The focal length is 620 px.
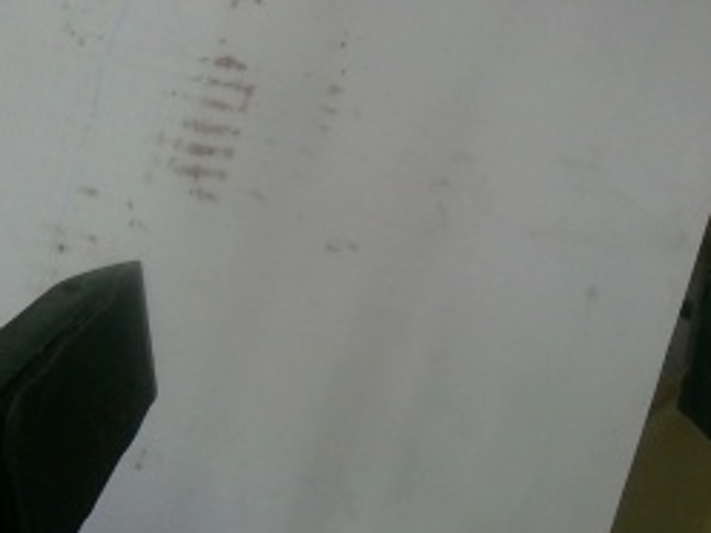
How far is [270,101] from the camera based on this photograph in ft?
1.004

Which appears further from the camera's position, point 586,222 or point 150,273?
point 150,273

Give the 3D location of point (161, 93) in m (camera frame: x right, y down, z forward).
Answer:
(-0.097, -0.087, 0.311)

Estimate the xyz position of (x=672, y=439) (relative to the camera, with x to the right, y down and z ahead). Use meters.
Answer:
(0.214, 0.117, 0.423)

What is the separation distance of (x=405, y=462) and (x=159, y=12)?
254 millimetres

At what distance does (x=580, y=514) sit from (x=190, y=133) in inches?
10.30

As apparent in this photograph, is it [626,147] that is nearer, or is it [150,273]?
[626,147]

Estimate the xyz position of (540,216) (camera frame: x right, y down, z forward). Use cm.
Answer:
(8.7, -2.4, 29.4)

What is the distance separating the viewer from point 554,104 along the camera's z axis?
294 millimetres

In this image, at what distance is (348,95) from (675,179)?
0.522ft

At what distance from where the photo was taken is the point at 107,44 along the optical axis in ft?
1.024

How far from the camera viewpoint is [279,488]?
1.004ft

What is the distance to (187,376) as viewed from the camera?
31.0cm

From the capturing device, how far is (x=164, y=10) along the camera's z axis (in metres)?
0.309

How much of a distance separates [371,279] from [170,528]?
15.9 cm

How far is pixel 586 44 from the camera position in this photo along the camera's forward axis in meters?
0.293

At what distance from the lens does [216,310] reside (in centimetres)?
30.9

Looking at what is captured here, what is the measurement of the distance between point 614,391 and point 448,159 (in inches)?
5.25

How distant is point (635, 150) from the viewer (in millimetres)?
290

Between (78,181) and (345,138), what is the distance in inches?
5.43

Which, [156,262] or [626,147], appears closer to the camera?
[626,147]
